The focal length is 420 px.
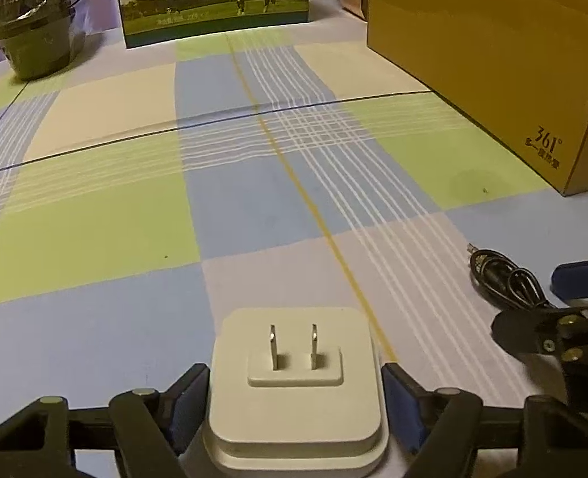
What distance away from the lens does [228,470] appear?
0.121 metres

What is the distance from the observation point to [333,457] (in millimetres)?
120

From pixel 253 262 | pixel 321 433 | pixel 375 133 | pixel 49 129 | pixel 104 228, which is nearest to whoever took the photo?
pixel 321 433

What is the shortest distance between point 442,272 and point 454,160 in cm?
12.2

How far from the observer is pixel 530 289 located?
0.181 m

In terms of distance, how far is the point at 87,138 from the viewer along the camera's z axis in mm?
336

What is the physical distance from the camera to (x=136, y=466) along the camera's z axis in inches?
2.52

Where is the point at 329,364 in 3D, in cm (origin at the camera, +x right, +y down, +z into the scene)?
(1.2, 4.0, 13.2)

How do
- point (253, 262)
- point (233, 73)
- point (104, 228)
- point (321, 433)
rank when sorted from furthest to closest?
point (233, 73) → point (104, 228) → point (253, 262) → point (321, 433)

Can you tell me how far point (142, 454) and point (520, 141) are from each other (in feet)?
1.084

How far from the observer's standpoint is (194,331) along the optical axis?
0.613 ft

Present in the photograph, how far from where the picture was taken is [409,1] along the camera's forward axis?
37.9 cm

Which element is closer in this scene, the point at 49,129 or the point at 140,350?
the point at 140,350

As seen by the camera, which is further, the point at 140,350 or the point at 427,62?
the point at 427,62

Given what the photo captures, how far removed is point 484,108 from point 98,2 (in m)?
1.430

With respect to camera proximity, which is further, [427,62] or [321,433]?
[427,62]

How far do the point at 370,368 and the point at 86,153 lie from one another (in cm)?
29.4

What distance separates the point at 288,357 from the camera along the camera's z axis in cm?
13.6

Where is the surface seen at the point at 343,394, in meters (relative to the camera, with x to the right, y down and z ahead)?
(0.016, 0.049, 0.127)

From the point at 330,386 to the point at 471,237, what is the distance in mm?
147

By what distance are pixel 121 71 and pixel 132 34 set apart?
0.338 feet

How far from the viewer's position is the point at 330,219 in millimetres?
246

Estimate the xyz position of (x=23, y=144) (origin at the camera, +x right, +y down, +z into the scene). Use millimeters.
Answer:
(-259, -96, 342)
